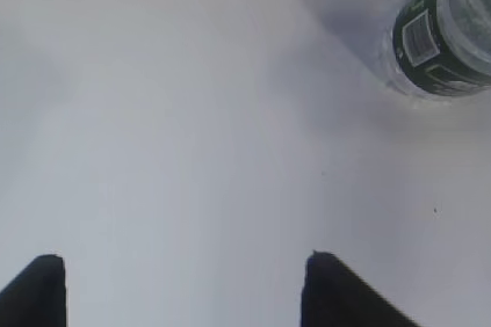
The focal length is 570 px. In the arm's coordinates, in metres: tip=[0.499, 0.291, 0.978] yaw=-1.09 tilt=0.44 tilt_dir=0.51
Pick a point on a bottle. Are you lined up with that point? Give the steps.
Bottle: pixel (468, 36)
Where the gripper would land: (182, 228)
Gap right in the picture ≈ 0.114 m
Gap up in the picture ≈ 0.085 m
Picture right, in the arm's axes = (cos(yaw), sin(yaw)) = (cos(-1.09), sin(-1.09)) = (0.462, -0.887)
Picture up, in the arm's axes = (-sin(yaw), cos(yaw)) = (0.887, 0.462)
Move = gap right * picture right + gap up * picture up = 0.114 * (0.462, -0.887) + 0.085 * (0.887, 0.462) = (0.128, -0.062) m
New position = tip + move = (0.499, 0.291) + (0.128, -0.062) = (0.627, 0.229) m
Length of the move = sqrt(0.128^2 + (-0.062)^2) = 0.142 m
Lined up (within 0.02 m)? 0.142 >= 0.02, so no
